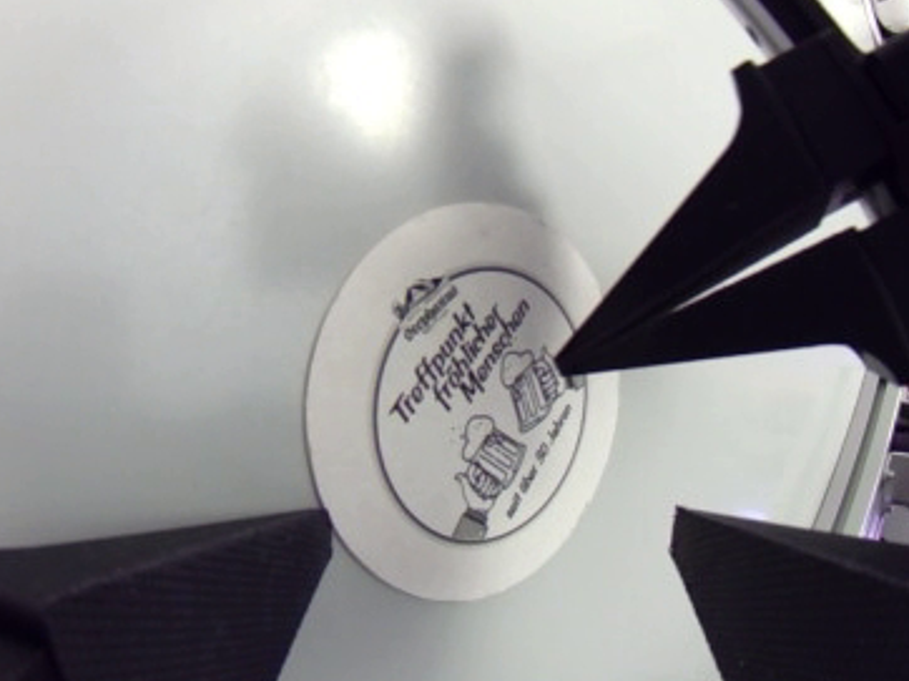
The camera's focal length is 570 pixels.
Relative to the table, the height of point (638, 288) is thirty-nine millimetres.
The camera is one hundred eight millimetres above the table.
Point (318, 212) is zero millimetres above the table.
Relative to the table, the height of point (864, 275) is eighty-six millimetres.
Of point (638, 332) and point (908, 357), point (638, 332) is lower.
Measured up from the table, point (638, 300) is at thirty-nine millimetres.
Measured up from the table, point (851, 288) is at eighty-four millimetres.
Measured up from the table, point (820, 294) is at seventy-eight millimetres.
